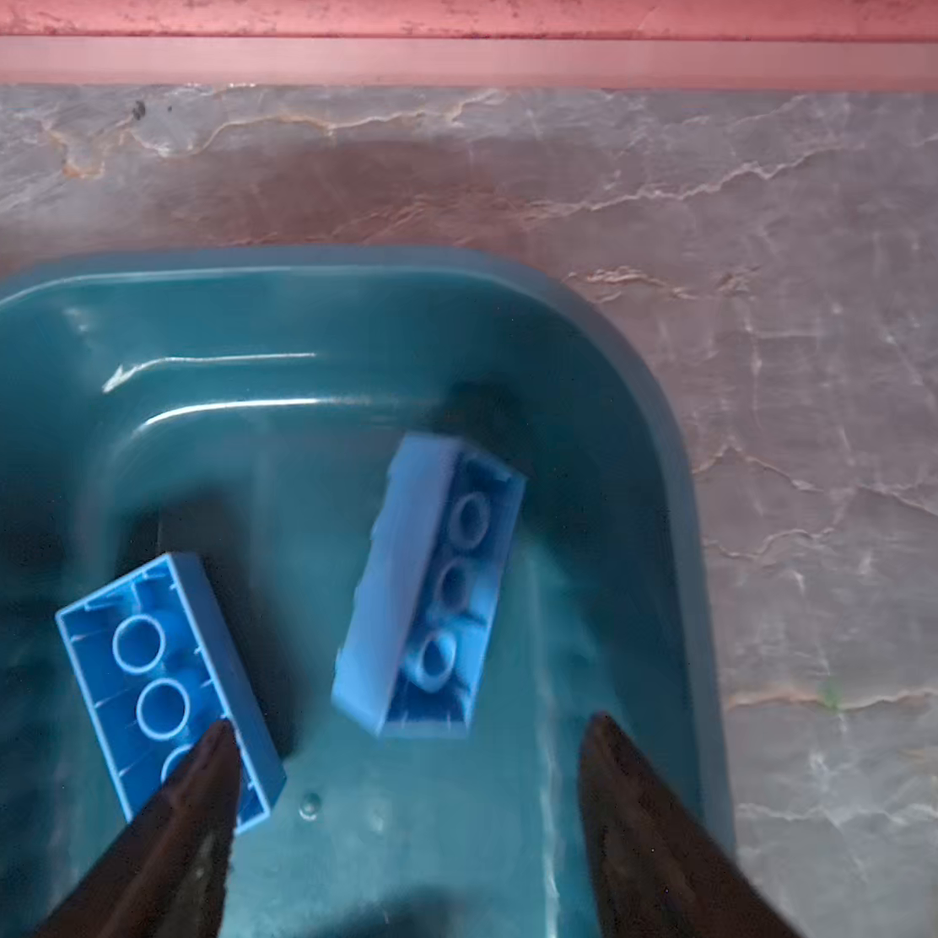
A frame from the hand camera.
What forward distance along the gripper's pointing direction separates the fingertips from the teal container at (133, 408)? About 8.4 centimetres.
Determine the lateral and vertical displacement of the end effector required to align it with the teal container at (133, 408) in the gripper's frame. 7.3 centimetres to the left, then 2.1 centimetres up.
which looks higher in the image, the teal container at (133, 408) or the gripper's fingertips The teal container at (133, 408).
